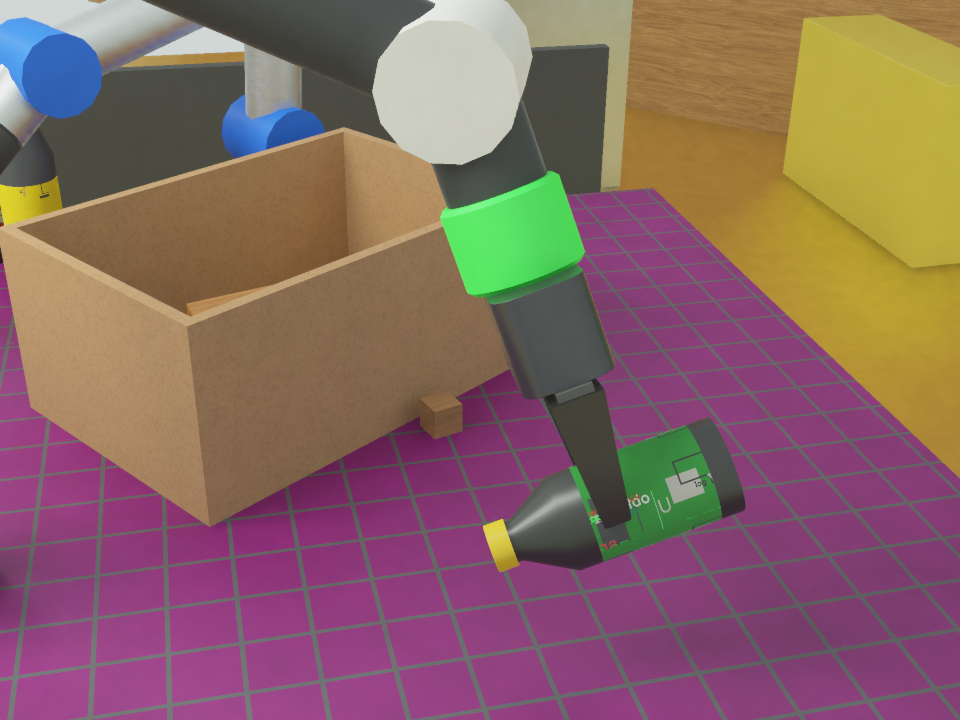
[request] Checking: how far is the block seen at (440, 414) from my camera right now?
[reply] Around 40.4 in.
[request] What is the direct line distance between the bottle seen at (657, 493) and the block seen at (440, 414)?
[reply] ~13.6 in
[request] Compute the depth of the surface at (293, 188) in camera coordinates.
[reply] The surface at (293, 188) sits about 47.4 in away.
